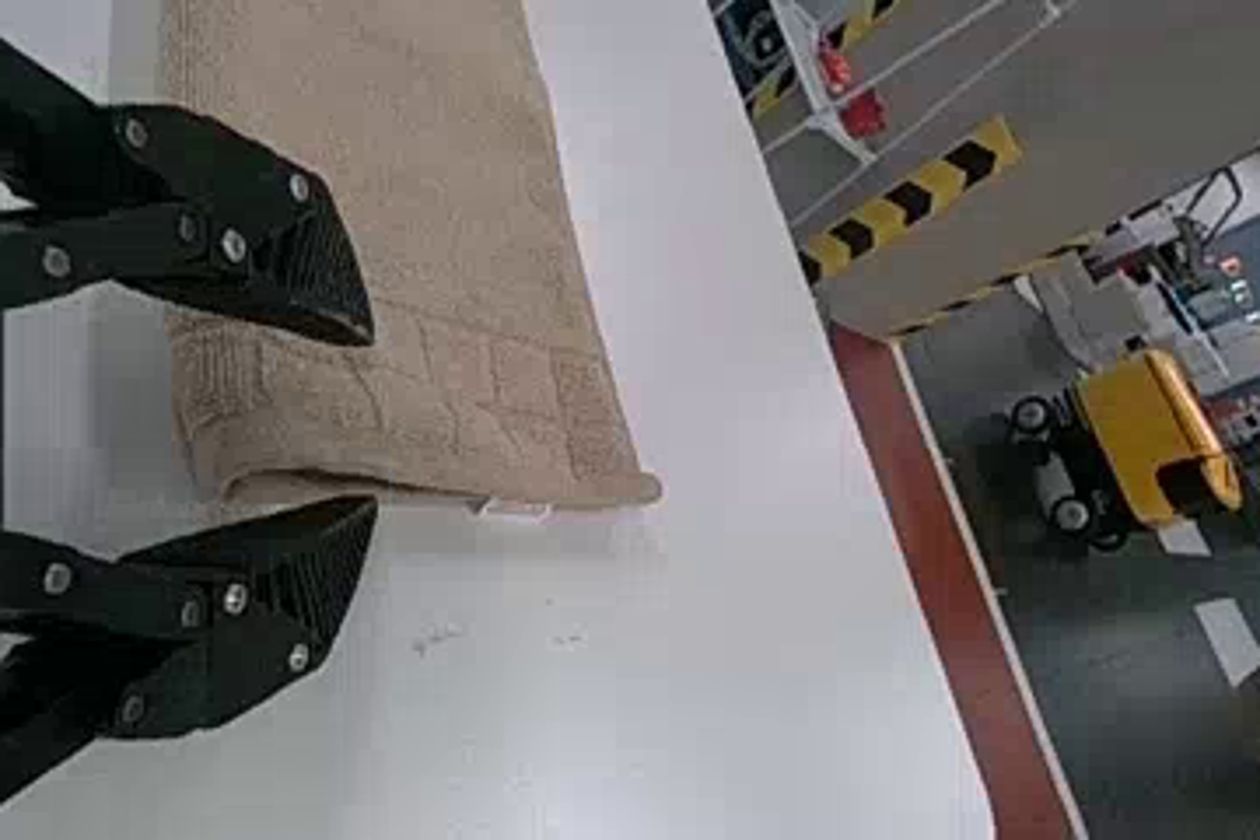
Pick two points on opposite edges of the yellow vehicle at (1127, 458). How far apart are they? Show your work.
Actual size ~ 74.5 cm
Edge pixels: (1094, 374), (1155, 527)
Apparent size = sqrt((1155 - 1094)**2 + (527 - 374)**2) = 165 px
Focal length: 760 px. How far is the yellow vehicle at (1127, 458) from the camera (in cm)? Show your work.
Distance = focal length * actual size / apparent size = 760 * 74.5 / 165 = 343.2 cm
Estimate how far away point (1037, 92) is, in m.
1.92
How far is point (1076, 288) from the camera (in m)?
6.16
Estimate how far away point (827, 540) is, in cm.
40.0
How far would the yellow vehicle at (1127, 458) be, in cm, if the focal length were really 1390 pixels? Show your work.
Distance = focal length * actual size / apparent size = 1390 * 74.5 / 165 = 627.6 cm
